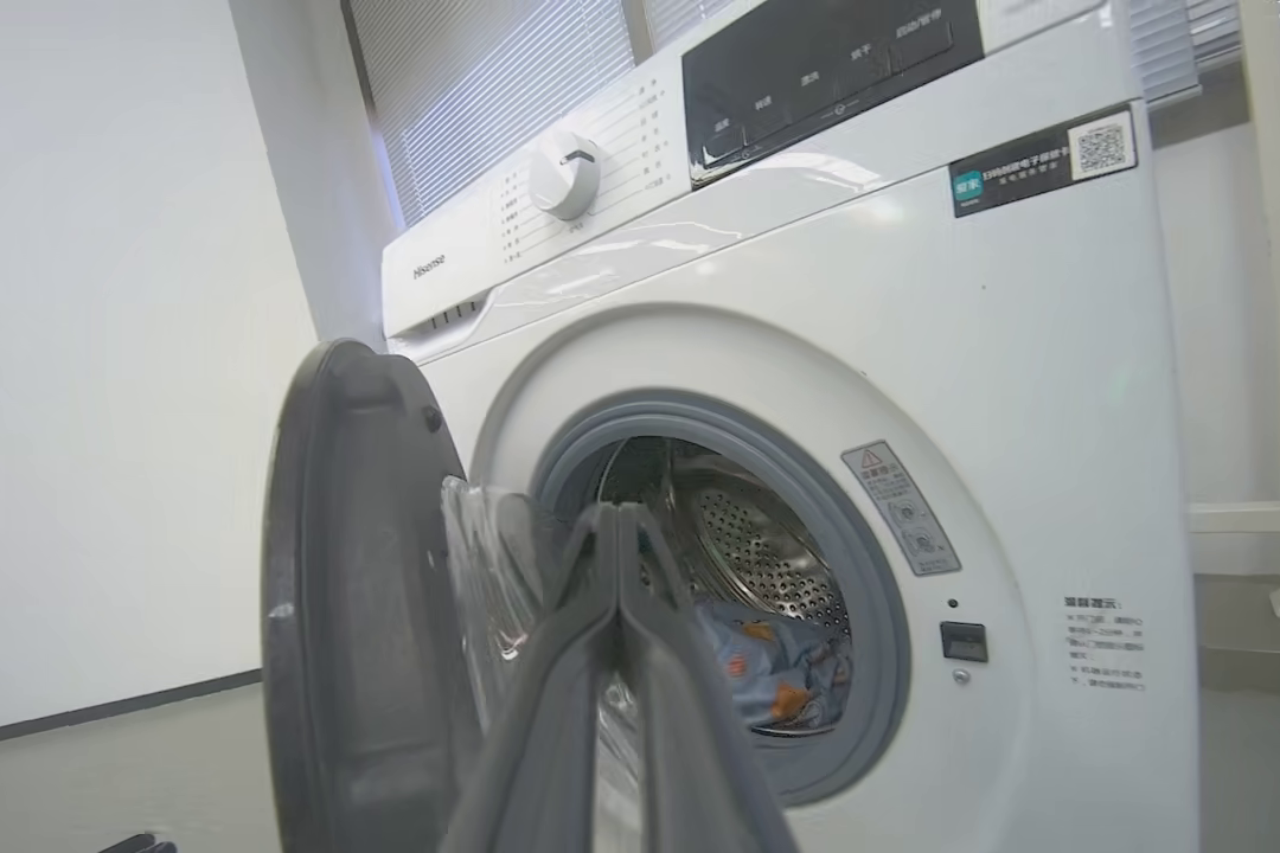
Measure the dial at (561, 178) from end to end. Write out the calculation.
True size ≈ 5.5 cm
Opposite edges: (545, 211), (582, 138)
Apparent size = √((582 - 545)² + (211 - 138)²) = 82 px
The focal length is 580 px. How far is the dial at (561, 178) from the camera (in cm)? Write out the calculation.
Distance = focal length · true size / apparent size = 580 · 5.5 / 82 = 38.9 cm
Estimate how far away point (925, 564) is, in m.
0.309
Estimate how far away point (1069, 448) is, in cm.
24.2
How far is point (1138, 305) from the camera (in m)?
0.216
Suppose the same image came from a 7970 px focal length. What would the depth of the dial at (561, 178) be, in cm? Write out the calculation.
Distance = focal length · true size / apparent size = 7970 · 5.5 / 82 = 534.6 cm
